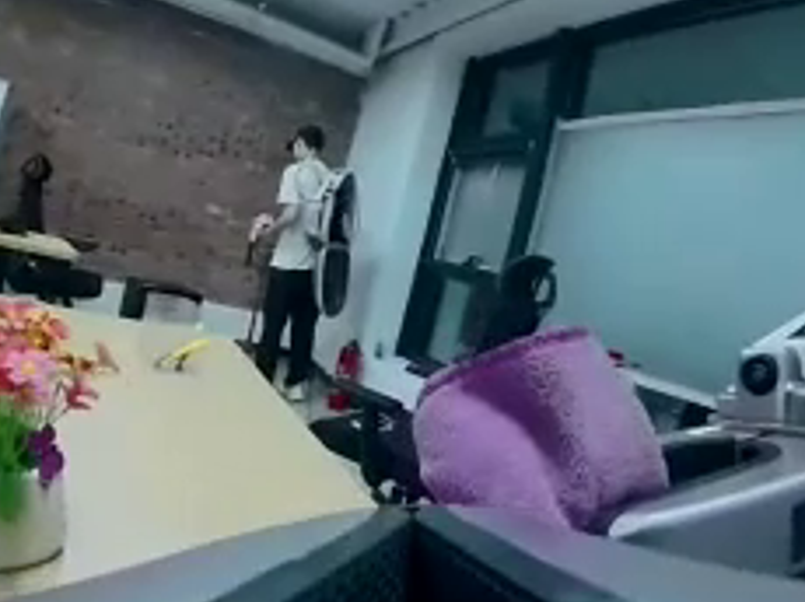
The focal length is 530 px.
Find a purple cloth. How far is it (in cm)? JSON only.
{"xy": [533, 425], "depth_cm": 14.9}
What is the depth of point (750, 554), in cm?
12.3
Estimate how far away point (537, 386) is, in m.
0.151
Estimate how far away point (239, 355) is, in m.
1.137
